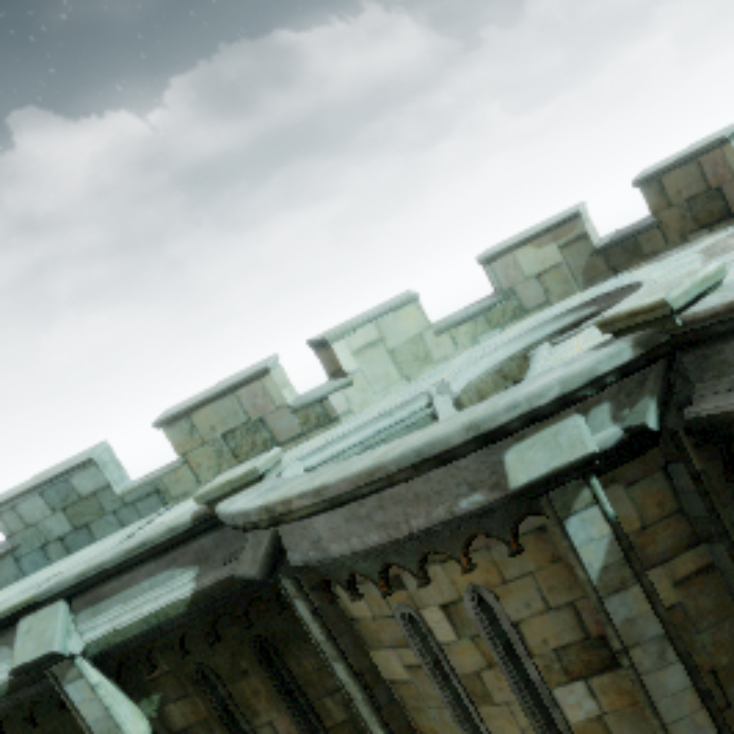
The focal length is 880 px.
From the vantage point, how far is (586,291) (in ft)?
54.2

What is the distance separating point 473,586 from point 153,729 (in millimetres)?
6787

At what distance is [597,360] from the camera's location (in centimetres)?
779

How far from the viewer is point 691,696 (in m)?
8.13

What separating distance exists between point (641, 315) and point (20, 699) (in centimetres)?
1078

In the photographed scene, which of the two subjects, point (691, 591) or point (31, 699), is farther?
point (31, 699)

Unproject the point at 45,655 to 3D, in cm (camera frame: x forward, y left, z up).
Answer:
(1269, 404, -383)

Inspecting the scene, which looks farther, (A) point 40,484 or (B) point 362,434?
(A) point 40,484

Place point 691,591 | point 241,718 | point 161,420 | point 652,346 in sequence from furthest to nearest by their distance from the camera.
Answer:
point 161,420, point 241,718, point 691,591, point 652,346

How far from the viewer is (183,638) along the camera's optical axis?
13.1 m

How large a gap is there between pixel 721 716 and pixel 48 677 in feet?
31.0

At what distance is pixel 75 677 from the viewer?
43.1 ft

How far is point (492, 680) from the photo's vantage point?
9.28 metres

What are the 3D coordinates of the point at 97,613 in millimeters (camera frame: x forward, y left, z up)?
(13251, 3548, -3466)

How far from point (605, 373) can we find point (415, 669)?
436 centimetres

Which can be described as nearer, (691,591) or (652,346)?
(652,346)

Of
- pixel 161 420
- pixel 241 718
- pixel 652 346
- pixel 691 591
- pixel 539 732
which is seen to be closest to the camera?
pixel 652 346

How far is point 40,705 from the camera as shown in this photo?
1385cm

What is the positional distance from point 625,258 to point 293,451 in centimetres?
707

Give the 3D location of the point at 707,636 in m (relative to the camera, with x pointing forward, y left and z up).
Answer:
(8.31, -3.44, -2.74)

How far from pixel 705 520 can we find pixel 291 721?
7.40m

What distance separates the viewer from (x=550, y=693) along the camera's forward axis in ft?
29.3

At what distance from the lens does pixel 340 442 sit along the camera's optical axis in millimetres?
13173
